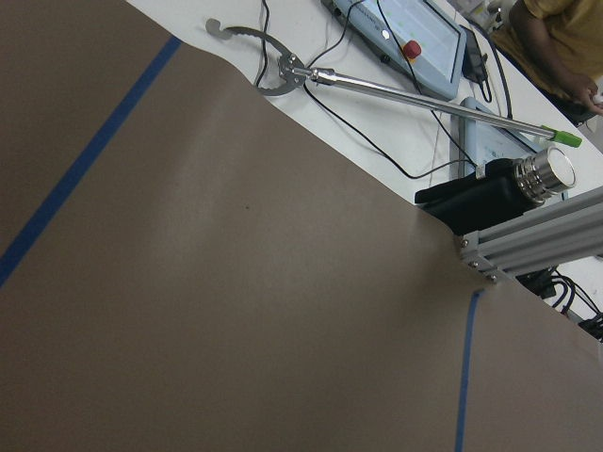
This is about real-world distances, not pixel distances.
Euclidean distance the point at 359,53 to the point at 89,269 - 57.6 cm
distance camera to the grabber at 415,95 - 68.7 cm
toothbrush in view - false
